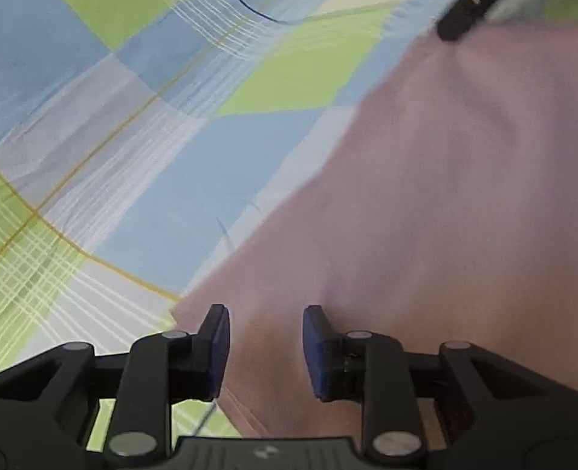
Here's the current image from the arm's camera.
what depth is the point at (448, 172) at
The z-distance from the camera to the point at (448, 172) is 19.1 centimeters.
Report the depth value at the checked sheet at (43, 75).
The checked sheet at (43, 75) is at a depth of 36.8 centimeters.
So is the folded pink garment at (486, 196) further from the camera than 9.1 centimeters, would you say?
Yes
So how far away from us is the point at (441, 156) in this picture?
The camera is separated from the point at (441, 156) by 19.7 centimeters.
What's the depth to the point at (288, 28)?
From the lens, the point at (288, 28) is about 48.7 centimeters away.
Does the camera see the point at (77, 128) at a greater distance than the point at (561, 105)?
Yes
